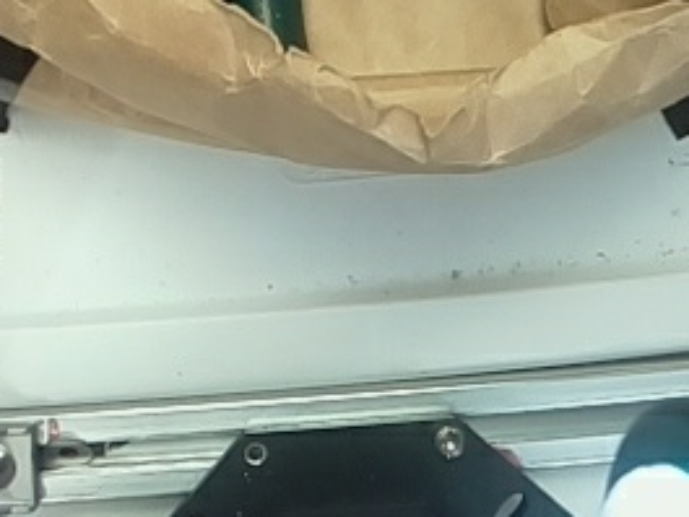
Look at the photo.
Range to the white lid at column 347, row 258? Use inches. 10.6 inches
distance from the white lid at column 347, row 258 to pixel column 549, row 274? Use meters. 0.063 meters
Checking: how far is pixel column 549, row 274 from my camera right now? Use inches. 10.8 inches
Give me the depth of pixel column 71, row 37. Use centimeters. 15.6 centimeters
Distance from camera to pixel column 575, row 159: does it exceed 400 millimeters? no
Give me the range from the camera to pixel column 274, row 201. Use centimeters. 26.6 centimeters
